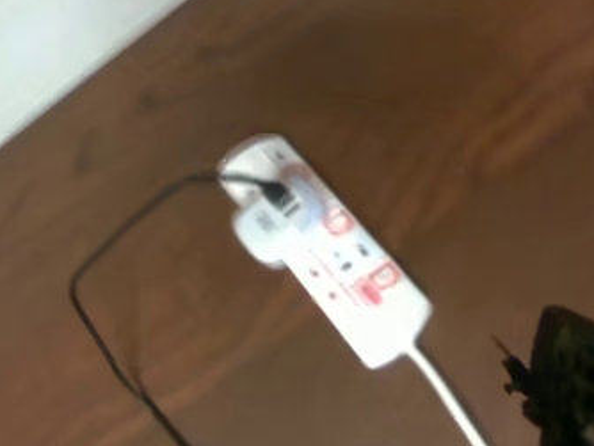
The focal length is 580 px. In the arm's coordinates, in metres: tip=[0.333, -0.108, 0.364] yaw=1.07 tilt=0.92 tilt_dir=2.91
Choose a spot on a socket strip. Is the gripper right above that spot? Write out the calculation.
Socket strip: pixel (329, 256)
Spot straight below the gripper: (390, 430)
Offset right in the image ~ -0.030 m
Offset up in the image ~ 0.124 m
Image right, in the arm's axes = (cos(yaw), sin(yaw)) = (cos(1.07), sin(1.07)) = (0.480, 0.877)
Image up, in the arm's axes = (-sin(yaw), cos(yaw)) = (-0.877, 0.480)
Move = offset right * image right + offset up * image up = -0.030 * (0.480, 0.877) + 0.124 * (-0.877, 0.480) = (-0.123, 0.033) m
New position = tip + move = (0.333, -0.108) + (-0.123, 0.033) = (0.210, -0.075) m
Distance to move = sqrt((-0.123)**2 + 0.033**2) = 0.127 m
Lined up (within 0.02 m)? 0.127 >= 0.02, so no
